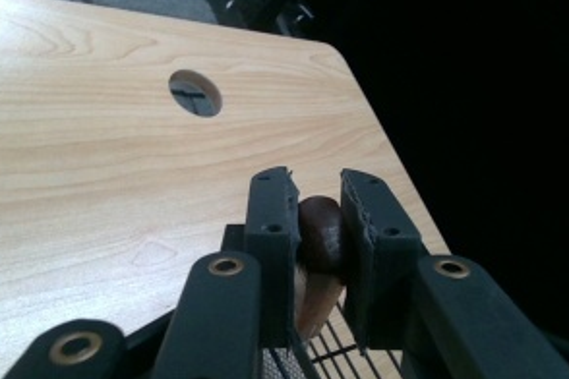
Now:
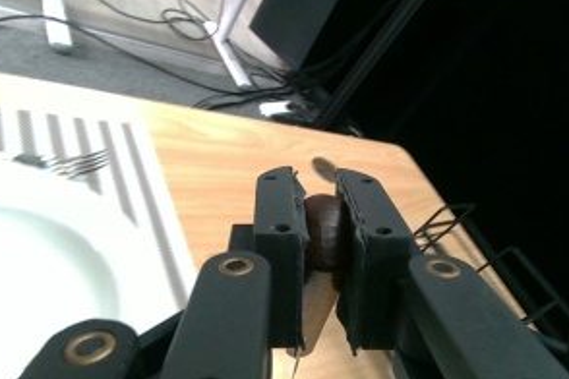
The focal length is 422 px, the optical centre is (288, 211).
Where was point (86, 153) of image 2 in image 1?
out of view
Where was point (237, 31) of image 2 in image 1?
out of view
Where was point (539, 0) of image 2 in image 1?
out of view
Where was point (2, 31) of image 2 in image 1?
out of view
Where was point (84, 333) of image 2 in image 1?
on the gripper
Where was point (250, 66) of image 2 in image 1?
out of view
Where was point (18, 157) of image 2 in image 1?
out of view
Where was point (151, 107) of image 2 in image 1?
out of view
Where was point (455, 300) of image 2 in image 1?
on the gripper
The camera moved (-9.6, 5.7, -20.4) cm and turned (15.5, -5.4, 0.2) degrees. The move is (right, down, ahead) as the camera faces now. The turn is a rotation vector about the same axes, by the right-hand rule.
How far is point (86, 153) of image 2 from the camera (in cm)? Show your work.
Same point in image 1: out of view, so can't triangulate
Estimated depth: about 37.9 cm
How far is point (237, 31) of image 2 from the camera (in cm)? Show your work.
Same point in image 1: out of view, so can't triangulate
Estimated depth: about 227.9 cm
